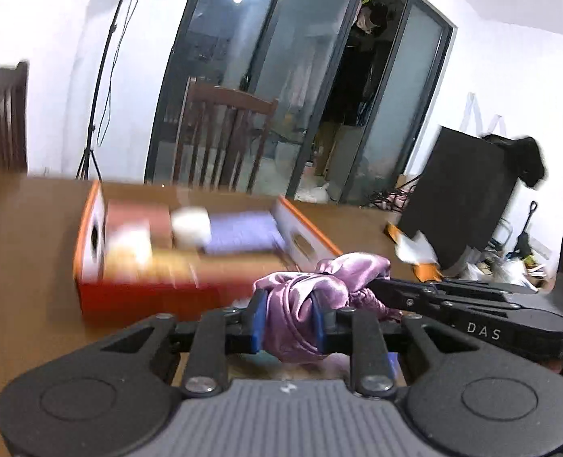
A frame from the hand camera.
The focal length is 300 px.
measured distance pixel (x=59, y=164) to the lilac folded cloth at (x=243, y=232): 1.66 m
more remote of the orange-edged box at (x=98, y=236) and pixel (x=366, y=170): pixel (x=366, y=170)
pixel of the brown table: (x=29, y=244)
measured depth of pixel (x=267, y=154): 2.28 m
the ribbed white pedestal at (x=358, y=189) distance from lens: not in this picture
